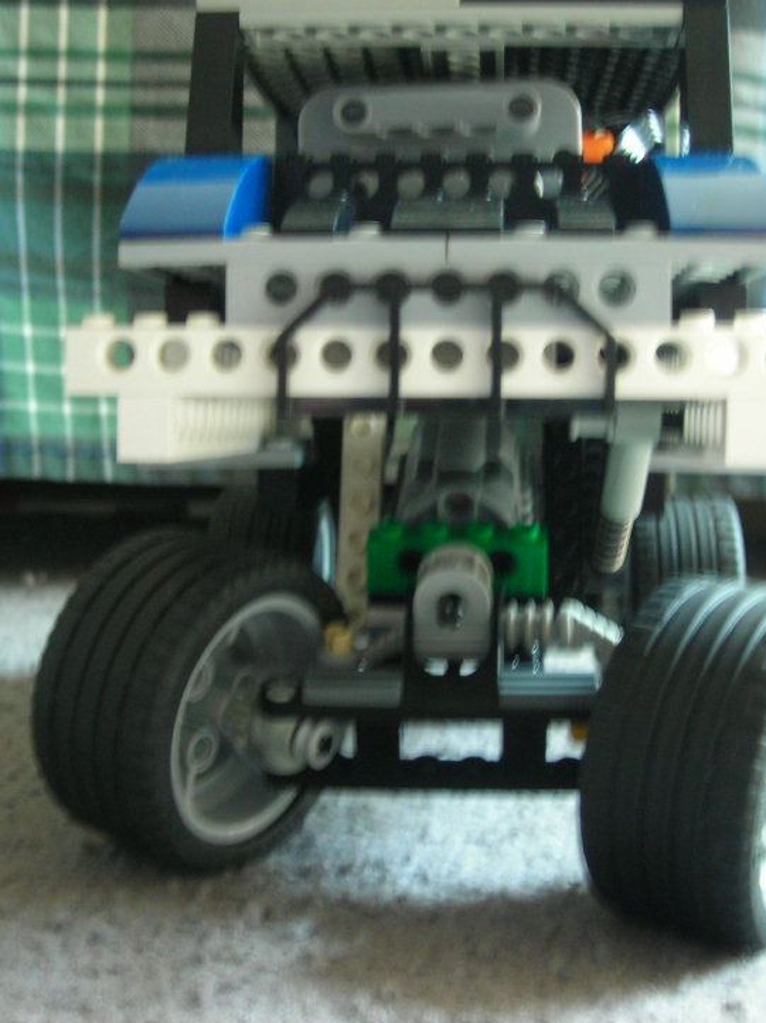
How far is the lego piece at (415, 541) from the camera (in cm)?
28.3
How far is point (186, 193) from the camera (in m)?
0.242
